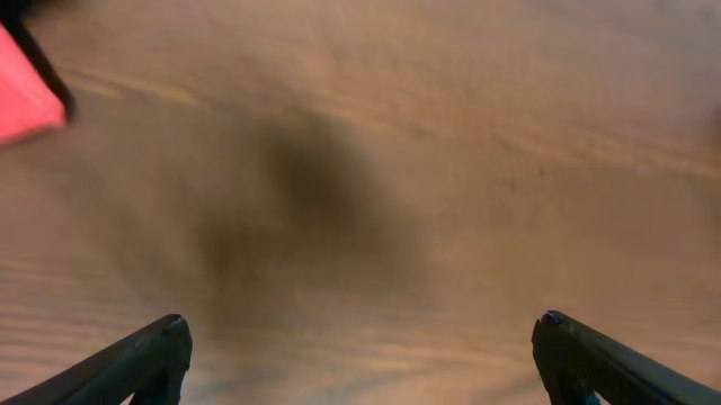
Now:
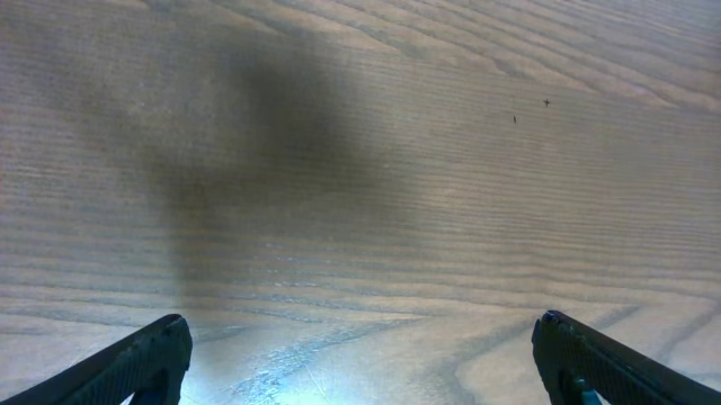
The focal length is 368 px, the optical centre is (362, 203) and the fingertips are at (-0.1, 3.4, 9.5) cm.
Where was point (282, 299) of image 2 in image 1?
[309, 347]
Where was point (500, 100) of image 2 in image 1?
[499, 171]
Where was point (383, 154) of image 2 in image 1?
[395, 219]
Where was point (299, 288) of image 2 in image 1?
[324, 337]
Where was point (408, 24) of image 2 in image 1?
[414, 108]
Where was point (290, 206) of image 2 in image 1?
[316, 264]
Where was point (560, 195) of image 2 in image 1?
[561, 254]
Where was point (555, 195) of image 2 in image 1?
[557, 254]
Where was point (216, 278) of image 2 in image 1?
[253, 327]
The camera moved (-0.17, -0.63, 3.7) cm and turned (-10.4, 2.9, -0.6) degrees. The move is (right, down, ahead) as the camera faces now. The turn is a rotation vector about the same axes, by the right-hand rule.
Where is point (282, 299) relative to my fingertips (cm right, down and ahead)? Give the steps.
Same point in image 1: (309, 347)
Lens distortion: small
With the camera's turn undone = (309, 347) rotated by (10.4, -2.9, 0.6) degrees = (292, 275)
Parallax in y = 275 - 299 = -24 px
Pixels from centre = 275 - 203 = 72 px
Depth = (focal length * move down - pixels from centre * move ahead) / parallax = (368 * (-0.63) - 72 * 3.7) / (-24) = (-231.84 - 266.4) / (-24) = -498.24 / (-24) = 20.8 cm
Right of the camera = (x - centre x) * depth / focal length = (282 - 362) * 20.8 / 368 = -4.5 cm
Down from the camera = (y - centre y) * depth / focal length = (299 - 203) * 20.8 / 368 = 5.4 cm
From the fingertips = (right, down, depth) - fingertips = (-4.5, 5.4, 20.8) - (-0.1, 3.4, 9.5) = (-4.4, 2.0, 11.3) cm
Would the fingertips close on that exact spot? no
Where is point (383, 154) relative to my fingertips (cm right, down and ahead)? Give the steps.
Same point in image 1: (395, 219)
Lens distortion: small
With the camera's turn undone = (395, 219) rotated by (10.4, -2.9, 0.6) degrees = (377, 152)
Parallax in x = 377 - 383 = -6 px, too small to triangulate
Depth: about 24.3 cm
Right of the camera = (x - centre x) * depth / focal length = (383 - 362) * 24.3 / 368 = 1.4 cm
Down from the camera = (y - centre y) * depth / focal length = (154 - 203) * 24.3 / 368 = -3.2 cm
From the fingertips = (right, down, depth) - fingertips = (1.4, -3.2, 24.3) - (-0.1, 3.4, 9.5) = (1.5, -6.6, 14.8) cm
Would the fingertips close on that exact spot? no
